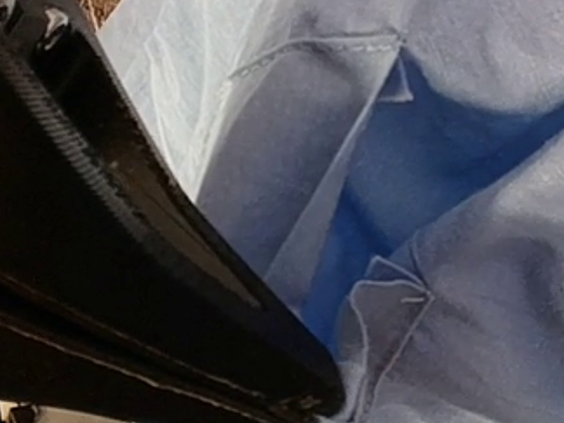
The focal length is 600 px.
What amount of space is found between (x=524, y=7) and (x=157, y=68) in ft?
0.881

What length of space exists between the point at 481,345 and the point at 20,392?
0.087 metres

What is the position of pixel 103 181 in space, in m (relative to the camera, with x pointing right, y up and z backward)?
(-0.017, 0.003, -0.056)

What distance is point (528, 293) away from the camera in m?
0.105

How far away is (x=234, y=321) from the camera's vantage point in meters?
0.064

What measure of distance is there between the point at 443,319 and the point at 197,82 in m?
0.222

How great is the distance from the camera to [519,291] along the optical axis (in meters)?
0.106

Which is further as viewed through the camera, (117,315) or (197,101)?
(197,101)

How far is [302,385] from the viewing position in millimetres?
71

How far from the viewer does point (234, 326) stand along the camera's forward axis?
2.51 inches

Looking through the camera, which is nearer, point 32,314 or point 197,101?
point 32,314

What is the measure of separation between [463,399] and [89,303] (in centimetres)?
8.8

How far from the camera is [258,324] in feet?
0.224

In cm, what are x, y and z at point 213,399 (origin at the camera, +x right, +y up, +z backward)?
(-0.8, -2.2, -6.6)

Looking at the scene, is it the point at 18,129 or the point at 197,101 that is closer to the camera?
the point at 18,129

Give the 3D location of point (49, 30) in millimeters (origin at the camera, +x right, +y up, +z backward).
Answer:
(-34, 25, -79)

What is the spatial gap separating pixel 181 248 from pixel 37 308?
0.027 m

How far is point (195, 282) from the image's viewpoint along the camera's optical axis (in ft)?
0.203

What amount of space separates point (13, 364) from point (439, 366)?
8.7 centimetres

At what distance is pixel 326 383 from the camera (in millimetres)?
73

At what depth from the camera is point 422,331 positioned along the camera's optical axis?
0.115 meters
